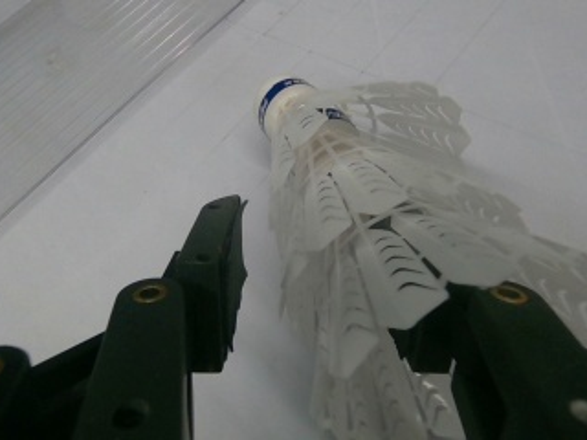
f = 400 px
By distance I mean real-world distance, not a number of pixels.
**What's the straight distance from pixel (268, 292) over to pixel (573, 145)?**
Estimated: 11.7 centimetres.

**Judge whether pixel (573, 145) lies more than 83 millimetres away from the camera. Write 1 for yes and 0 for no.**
1

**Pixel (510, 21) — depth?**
Roughly 17.6 centimetres from the viewpoint.

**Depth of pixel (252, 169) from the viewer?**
Approximately 16.4 centimetres.

